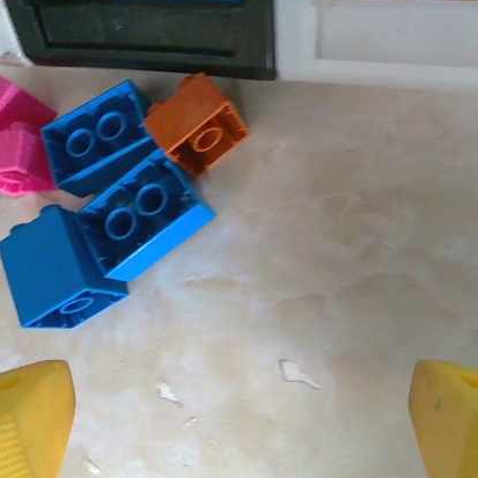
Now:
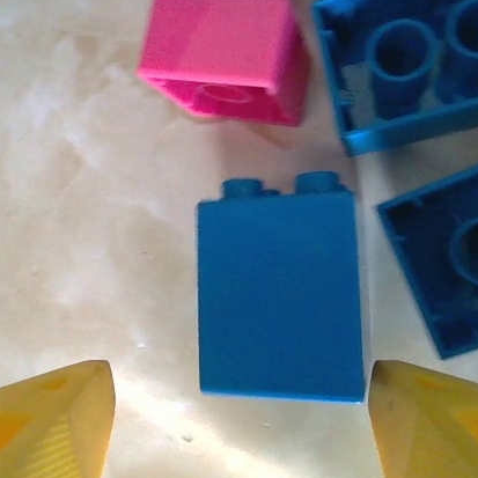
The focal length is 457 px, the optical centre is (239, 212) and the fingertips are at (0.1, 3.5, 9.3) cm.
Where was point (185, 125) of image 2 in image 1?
[8, 201]
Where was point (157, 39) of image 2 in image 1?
out of view
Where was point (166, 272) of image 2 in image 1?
[1, 285]
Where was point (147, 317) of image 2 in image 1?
out of view
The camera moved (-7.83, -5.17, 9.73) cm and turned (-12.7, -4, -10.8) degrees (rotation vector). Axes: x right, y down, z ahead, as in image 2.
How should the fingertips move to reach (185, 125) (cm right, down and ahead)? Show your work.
Match in image 1: (8, 201)
Lens distortion: small
Corrected for the turn = (8, 201) rotated by (12.7, 4, 10.8) degrees = (54, 59)
Shift in x = 54 − 185 = -131 px
Pixels from centre = 54 − 239 = -185 px
Depth = (focal length × move right − pixels from centre × move ahead) / shift = (457 × (-7.83) − (-185) × 9.73) / (-131) = (-3578.31 − (-1800.05)) / (-131) = -1778.26 / (-131) = 13.6 cm
Right of the camera = (x − centre x) × depth / focal length = (185 − 239) × 13.6 / 457 = -1.6 cm
Down from the camera = (y − centre y) × depth / focal length = (125 − 212) × 13.6 / 457 = -2.6 cm
From the fingertips = (right, down, depth) − fingertips = (-1.6, -2.6, 13.6) − (0.1, 3.5, 9.3) = (-1.7, -6.1, 4.3) cm
Would closing now pinch that exact spot? no
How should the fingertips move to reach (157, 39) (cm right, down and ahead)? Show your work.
Match in image 1: out of view, so can't triangulate
Estimated depth ≈ 10.0 cm
Right of the camera = (x − centre x) × depth / focal length = (157 − 239) × 10.0 / 457 = -1.8 cm
Down from the camera = (y − centre y) × depth / focal length = (39 − 212) × 10.0 / 457 = -3.8 cm
From the fingertips = (right, down, depth) − fingertips = (-1.8, -3.8, 10.0) − (0.1, 3.5, 9.3) = (-1.9, -7.3, 0.7) cm
Would closing now pinch that exact spot? no
